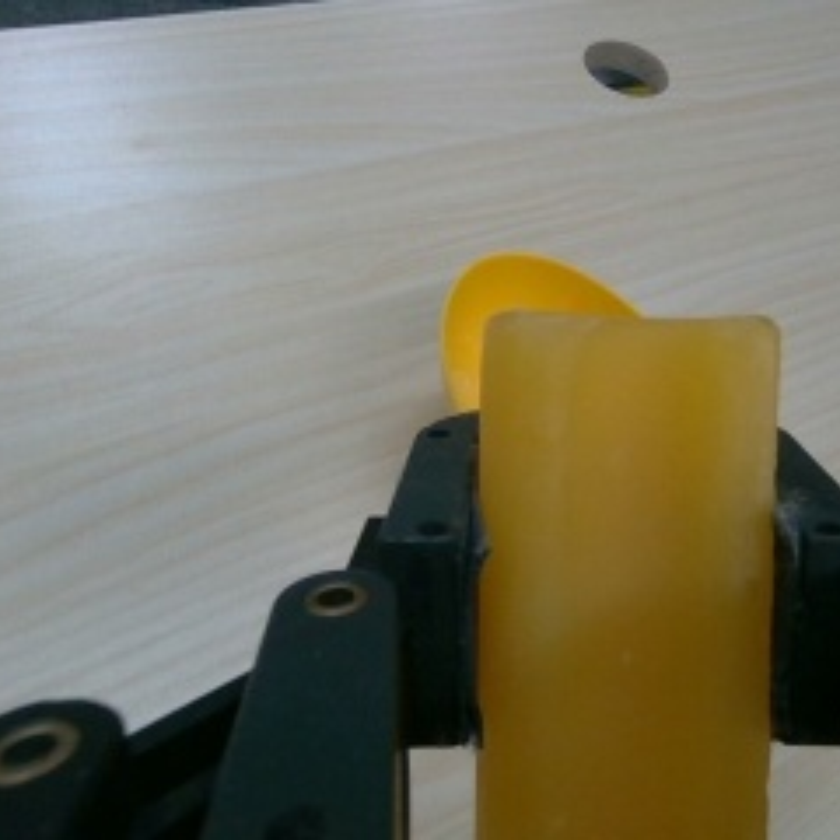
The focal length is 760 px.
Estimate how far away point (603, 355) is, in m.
0.077
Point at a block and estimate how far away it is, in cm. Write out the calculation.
Position in the image: (628, 579)
Opposite edges: (485, 573), (772, 576)
Size in pixels = √((772 - 485)² + (576 - 573)²) = 287 px
Actual size ≈ 3.0 cm
Depth = focal length · actual size / size in pixels = 760 · 3.0 / 287 = 7.9 cm
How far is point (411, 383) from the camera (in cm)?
27.9
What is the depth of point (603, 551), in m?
0.078
